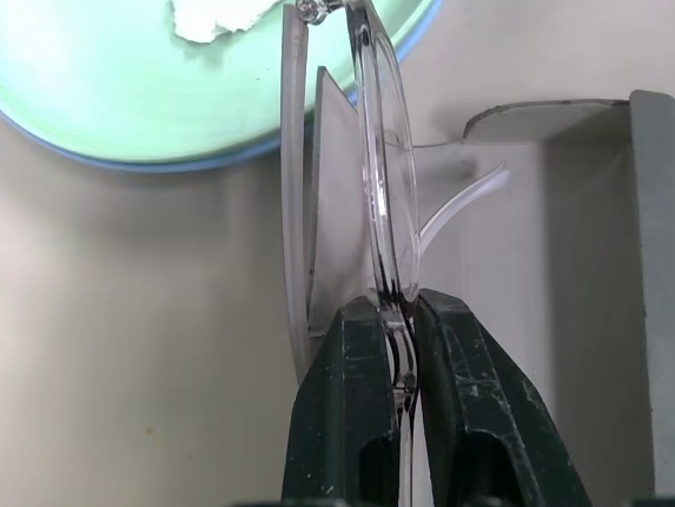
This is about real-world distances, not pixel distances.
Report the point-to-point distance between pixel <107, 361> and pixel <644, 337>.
16.8 cm
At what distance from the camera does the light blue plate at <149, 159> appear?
15.0 cm
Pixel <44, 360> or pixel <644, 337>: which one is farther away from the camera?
pixel <44, 360>
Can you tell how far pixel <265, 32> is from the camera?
16.6 cm
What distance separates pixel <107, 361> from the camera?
16.5 cm
